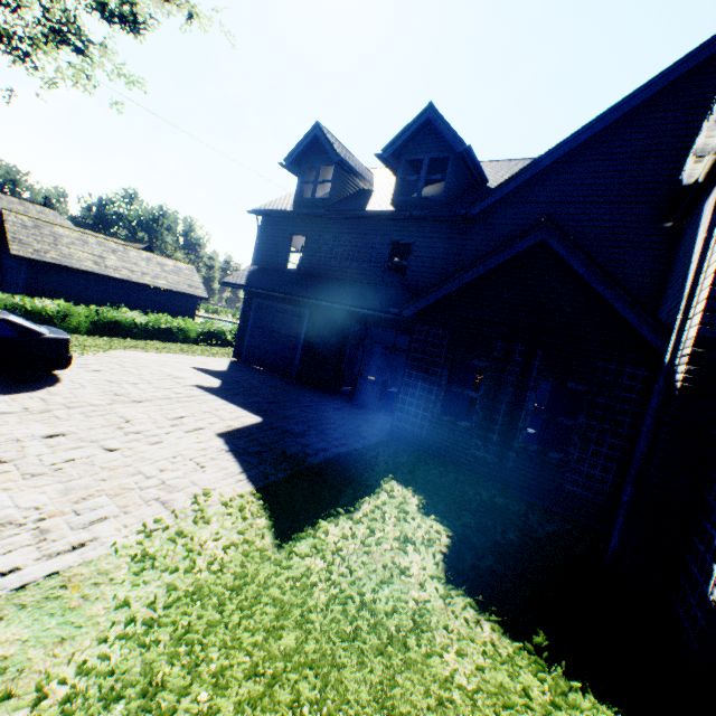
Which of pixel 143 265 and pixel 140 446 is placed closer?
pixel 140 446

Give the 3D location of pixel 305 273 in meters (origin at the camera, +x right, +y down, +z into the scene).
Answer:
(-2.16, -3.52, 14.90)

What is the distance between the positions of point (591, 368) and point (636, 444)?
1583mm

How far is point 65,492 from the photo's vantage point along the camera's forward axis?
4.88 meters

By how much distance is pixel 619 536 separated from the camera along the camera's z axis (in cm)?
529

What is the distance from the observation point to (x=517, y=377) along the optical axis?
798 cm

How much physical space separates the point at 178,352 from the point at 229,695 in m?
14.2

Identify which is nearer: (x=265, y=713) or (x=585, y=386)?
(x=265, y=713)

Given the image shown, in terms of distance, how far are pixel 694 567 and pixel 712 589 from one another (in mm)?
574

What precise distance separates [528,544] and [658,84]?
36.0ft

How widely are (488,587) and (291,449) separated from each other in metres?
4.29

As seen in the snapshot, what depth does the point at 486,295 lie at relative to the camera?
8453mm

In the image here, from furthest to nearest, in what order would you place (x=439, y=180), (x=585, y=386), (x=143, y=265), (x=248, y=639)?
1. (x=143, y=265)
2. (x=439, y=180)
3. (x=585, y=386)
4. (x=248, y=639)

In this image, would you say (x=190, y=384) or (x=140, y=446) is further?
(x=190, y=384)

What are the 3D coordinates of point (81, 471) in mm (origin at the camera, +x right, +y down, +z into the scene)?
(-4190, 1719, 5418)

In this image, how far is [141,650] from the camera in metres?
3.23

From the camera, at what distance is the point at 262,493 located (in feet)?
19.0

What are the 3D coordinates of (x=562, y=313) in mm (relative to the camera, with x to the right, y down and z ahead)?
(4324, -936, 7582)

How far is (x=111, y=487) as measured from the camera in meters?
5.17

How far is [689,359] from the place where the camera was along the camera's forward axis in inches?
180

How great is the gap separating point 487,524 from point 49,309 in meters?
21.6

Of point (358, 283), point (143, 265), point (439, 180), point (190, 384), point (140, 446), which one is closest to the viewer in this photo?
point (140, 446)

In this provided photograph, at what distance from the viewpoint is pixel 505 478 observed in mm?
7992
